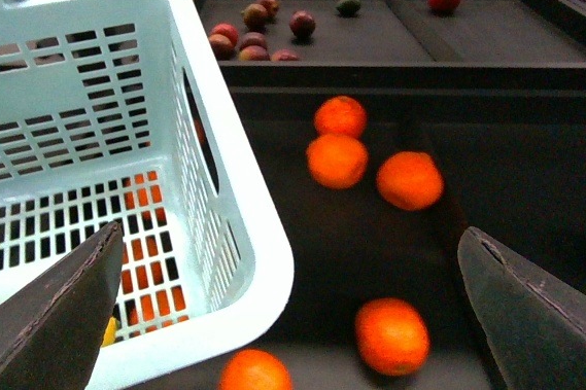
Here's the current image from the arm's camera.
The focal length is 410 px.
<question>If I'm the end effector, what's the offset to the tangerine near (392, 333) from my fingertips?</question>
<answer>0.135m to the right / 0.315m down / 0.198m forward</answer>
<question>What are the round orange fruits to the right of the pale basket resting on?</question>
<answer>They are resting on a dark, blackish surface.</answer>
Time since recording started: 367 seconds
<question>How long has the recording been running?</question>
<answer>367 seconds</answer>
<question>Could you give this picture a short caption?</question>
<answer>Pale slotted basket beside scattered orange fruits</answer>
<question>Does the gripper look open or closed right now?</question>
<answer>The gripper is open, with its two fingers spread wide apart.</answer>
